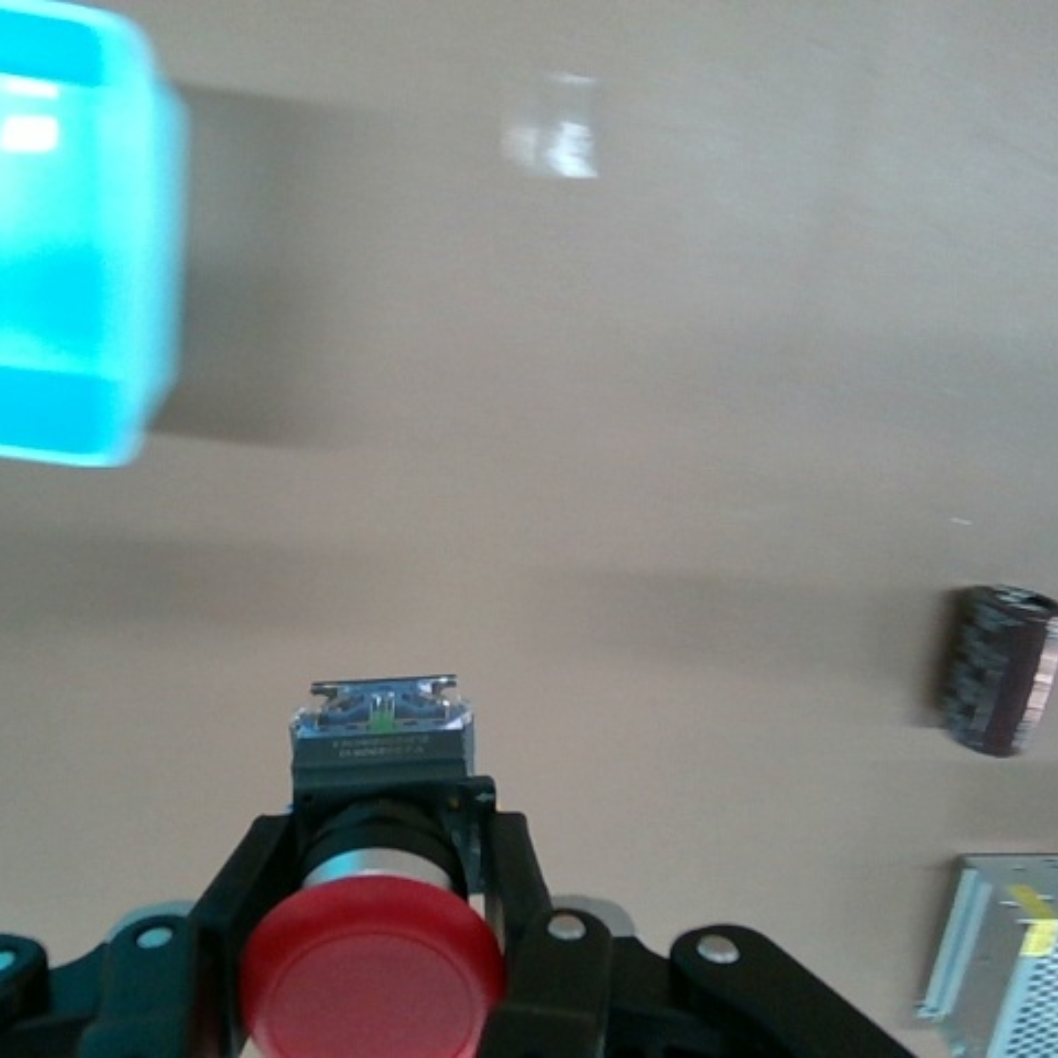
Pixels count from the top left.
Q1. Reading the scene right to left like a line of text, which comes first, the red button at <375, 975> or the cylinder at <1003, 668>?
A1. the cylinder

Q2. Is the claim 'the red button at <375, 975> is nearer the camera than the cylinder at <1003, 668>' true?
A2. yes

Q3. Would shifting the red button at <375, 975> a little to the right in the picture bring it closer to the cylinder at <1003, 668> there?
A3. yes

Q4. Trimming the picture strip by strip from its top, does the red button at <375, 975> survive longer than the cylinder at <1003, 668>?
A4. yes

